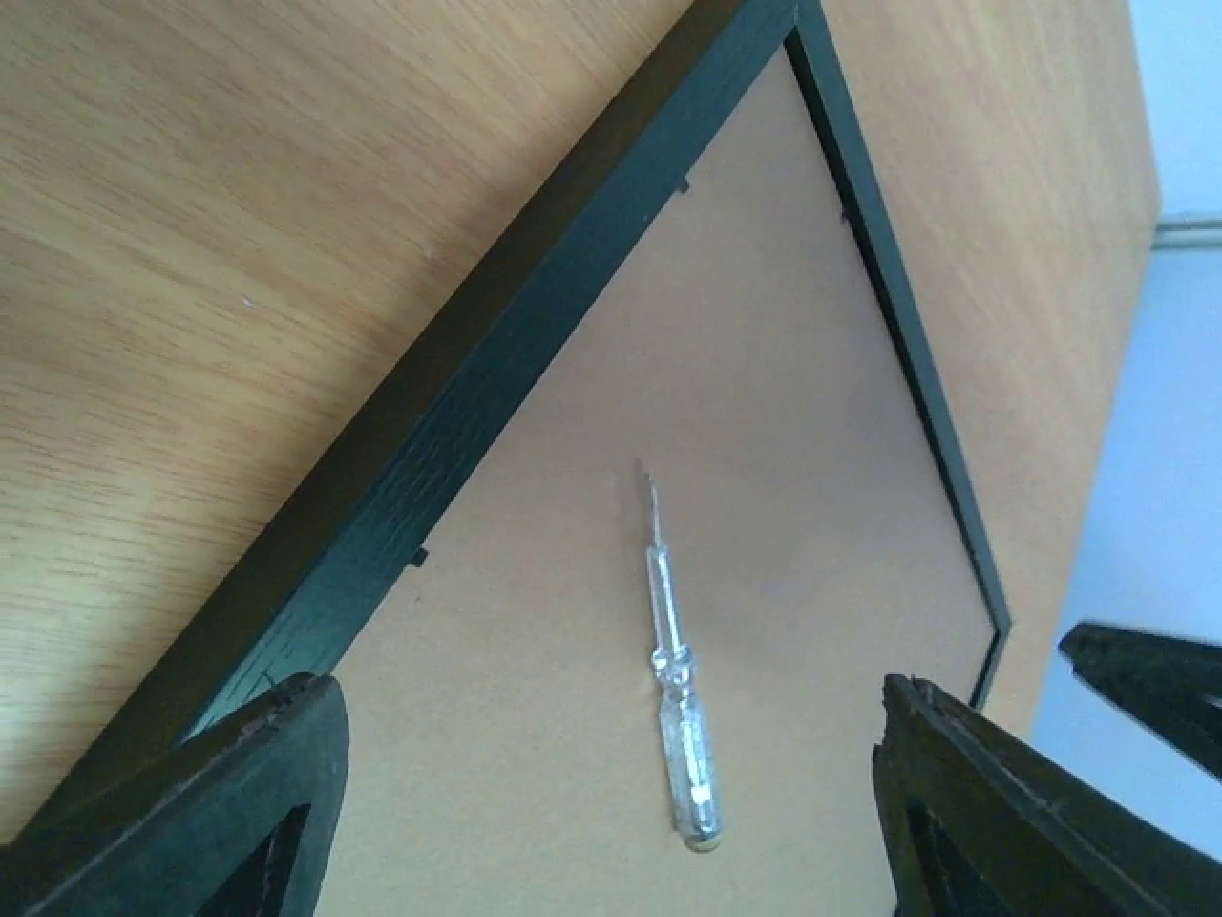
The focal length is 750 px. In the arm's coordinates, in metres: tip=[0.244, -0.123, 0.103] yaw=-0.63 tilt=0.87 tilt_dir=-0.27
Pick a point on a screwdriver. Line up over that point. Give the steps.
Screwdriver: at (684, 725)
Where the gripper would land: (334, 580)
Error right in the image ≈ 0.109 m
Error up in the image ≈ -0.074 m
Image right, in the arm's axes = (cos(yaw), sin(yaw)) = (cos(-0.63), sin(-0.63)) = (0.808, -0.589)
Image up, in the arm's axes = (-sin(yaw), cos(yaw)) = (0.589, 0.808)
Move = error right · image right + error up · image up = 0.109 · (0.808, -0.589) + (-0.074) · (0.589, 0.808) = (0.044, -0.124) m
Target = tip + move = (0.244, -0.123) + (0.044, -0.124) = (0.288, -0.247) m
Length of the move = √(0.044² + (-0.124)²) = 0.132 m
Lined up to begin with (within 0.02 m)? 0.132 ≥ 0.02, so no
